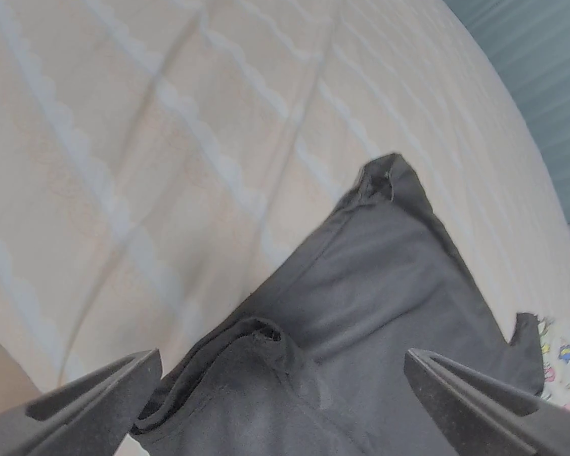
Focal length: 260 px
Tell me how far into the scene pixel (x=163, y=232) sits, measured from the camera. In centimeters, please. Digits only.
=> 14.8
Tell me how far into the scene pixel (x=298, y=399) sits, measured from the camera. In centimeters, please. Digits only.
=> 15.4
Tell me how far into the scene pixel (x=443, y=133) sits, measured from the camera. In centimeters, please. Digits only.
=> 34.3
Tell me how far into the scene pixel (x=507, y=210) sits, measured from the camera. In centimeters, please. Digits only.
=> 41.6
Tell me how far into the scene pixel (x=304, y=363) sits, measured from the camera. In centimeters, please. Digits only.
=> 16.2
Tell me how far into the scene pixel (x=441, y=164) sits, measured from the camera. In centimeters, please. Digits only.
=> 31.6
